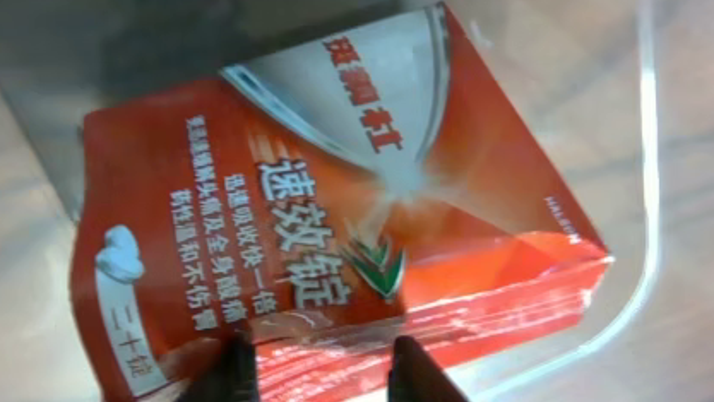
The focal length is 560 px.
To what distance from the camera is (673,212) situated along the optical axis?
201 mm

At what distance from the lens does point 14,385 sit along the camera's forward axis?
0.515 feet

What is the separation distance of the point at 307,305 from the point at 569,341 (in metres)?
0.16

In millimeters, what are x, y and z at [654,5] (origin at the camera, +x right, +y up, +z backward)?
(86, 57, -166)

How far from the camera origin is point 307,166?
98 millimetres

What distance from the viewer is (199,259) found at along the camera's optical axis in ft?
0.29

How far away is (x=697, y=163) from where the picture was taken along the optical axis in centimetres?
19.5

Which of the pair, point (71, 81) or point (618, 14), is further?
point (618, 14)

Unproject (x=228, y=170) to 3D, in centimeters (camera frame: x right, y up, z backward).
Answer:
(-2.3, 0.6, -9.7)

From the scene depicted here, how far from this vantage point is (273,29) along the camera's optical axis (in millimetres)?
137

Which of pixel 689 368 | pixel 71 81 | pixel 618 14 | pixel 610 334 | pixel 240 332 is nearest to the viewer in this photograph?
pixel 240 332

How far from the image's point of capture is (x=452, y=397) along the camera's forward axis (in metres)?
0.07

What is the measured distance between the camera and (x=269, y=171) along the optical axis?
0.10m

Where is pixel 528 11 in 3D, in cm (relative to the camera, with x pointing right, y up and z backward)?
(4.7, 5.3, -15.5)

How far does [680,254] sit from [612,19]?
0.10m

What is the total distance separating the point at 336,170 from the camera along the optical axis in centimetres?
9.8

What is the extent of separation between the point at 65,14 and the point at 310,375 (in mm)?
98

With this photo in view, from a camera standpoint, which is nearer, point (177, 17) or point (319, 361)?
point (319, 361)

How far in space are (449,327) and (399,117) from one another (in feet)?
0.12

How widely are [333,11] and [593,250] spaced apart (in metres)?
0.08

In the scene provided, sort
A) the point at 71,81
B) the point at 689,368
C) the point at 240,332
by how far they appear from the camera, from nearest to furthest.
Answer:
the point at 240,332
the point at 71,81
the point at 689,368

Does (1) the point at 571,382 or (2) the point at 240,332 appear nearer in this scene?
(2) the point at 240,332

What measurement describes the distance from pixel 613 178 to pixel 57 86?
16.8cm
